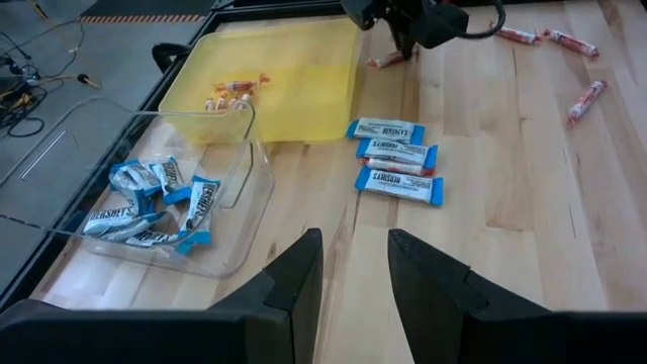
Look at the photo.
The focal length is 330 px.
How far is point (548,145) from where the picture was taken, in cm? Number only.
36.8
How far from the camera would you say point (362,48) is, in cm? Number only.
53.8
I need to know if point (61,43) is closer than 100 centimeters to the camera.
Nope.
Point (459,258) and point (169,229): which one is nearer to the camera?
point (459,258)
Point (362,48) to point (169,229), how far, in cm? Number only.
40.1
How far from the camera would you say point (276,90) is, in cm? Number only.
51.3
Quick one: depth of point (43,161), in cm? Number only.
38.5
